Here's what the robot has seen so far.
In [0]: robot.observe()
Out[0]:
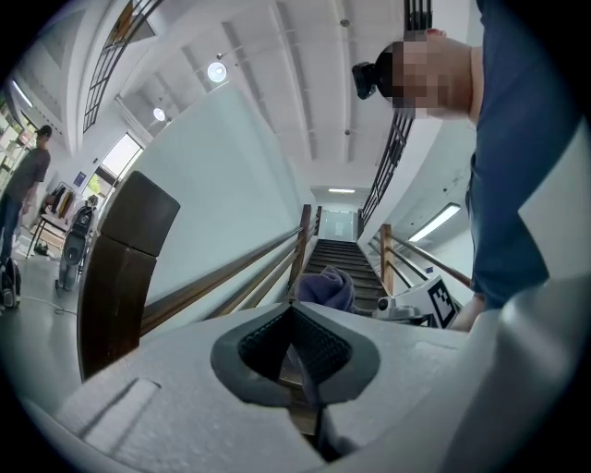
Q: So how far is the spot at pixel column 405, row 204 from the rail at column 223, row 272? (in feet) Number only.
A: 7.0
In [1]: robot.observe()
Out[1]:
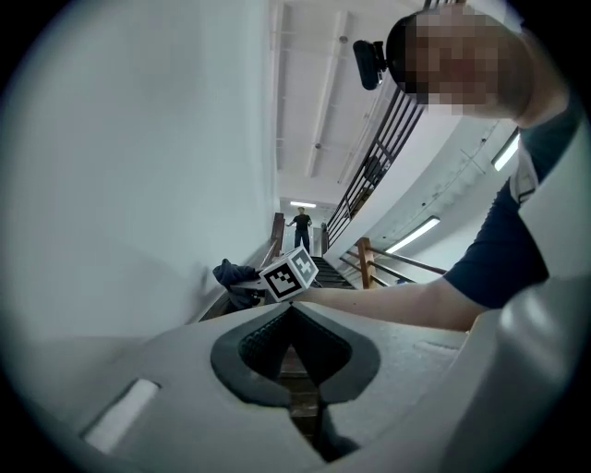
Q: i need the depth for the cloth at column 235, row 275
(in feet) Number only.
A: 1.0
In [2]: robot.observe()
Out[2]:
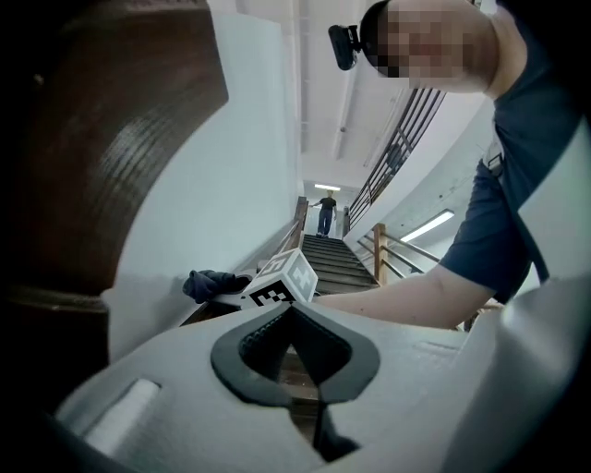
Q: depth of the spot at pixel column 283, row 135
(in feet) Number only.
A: 2.4
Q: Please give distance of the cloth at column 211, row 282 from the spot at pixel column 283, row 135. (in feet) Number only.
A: 2.9
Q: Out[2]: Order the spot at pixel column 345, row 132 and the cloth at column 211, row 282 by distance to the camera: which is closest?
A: cloth at column 211, row 282
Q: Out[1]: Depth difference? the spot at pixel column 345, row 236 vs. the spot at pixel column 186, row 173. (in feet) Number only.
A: 7.8
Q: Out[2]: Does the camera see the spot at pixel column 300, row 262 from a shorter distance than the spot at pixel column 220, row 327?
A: no
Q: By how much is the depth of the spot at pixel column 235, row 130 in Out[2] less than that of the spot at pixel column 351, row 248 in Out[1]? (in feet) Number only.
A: 7.0
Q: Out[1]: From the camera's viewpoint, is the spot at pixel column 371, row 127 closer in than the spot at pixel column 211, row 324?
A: no
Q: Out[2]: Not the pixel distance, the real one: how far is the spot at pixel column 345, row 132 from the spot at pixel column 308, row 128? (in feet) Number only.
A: 3.5
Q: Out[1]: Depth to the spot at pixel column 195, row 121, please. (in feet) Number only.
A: 0.6
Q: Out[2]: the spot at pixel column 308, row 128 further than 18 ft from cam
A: no
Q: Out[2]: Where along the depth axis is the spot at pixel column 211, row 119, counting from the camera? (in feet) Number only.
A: 0.7
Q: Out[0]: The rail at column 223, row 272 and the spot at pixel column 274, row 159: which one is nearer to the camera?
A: rail at column 223, row 272
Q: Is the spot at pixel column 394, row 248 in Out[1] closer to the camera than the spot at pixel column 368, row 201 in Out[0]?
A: yes
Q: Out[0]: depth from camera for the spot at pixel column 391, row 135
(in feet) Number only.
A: 5.8
